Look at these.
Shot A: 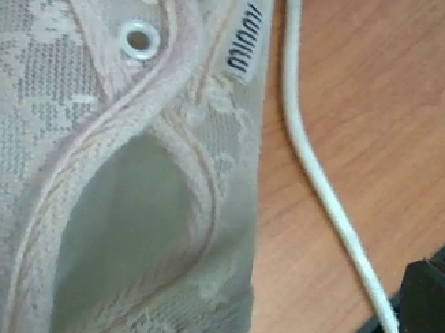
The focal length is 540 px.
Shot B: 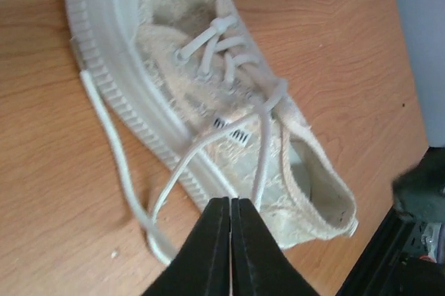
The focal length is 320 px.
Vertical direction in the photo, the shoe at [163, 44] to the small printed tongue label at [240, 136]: down.
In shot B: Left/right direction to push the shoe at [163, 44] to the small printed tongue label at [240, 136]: right.
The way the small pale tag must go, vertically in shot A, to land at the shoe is down.
